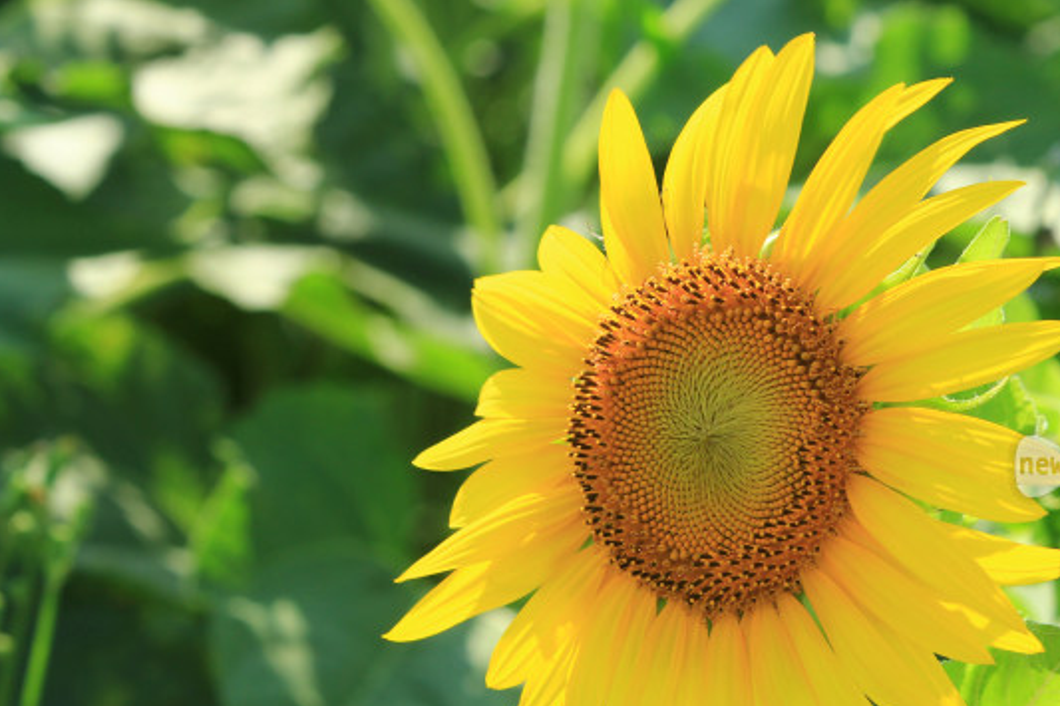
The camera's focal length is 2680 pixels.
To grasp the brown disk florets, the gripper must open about 2.6 inches.
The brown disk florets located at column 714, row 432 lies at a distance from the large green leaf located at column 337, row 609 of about 12.5 inches.
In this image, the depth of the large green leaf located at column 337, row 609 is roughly 35.2 inches.
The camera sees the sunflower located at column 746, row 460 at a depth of 23.8 inches.
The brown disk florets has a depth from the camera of 23.8 inches.
